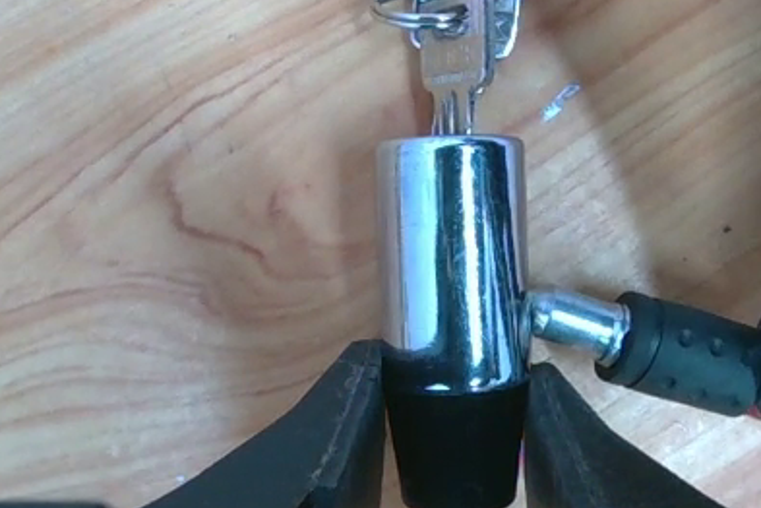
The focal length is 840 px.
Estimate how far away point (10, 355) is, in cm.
14.3
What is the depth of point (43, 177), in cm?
14.1
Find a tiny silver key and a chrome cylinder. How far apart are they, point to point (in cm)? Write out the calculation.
Tiny silver key: pixel (456, 49), depth ≈ 13.9 cm
Chrome cylinder: pixel (450, 175), depth ≈ 12.5 cm
Offset across the image ≈ 2.3 cm
Depth offset = 13.9 − 12.5 = 1.4 cm
Total distance = √(offset across the image² + depth offset²) = √(2.3² + 1.4²) = 2.7 cm
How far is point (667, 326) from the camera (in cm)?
14.0
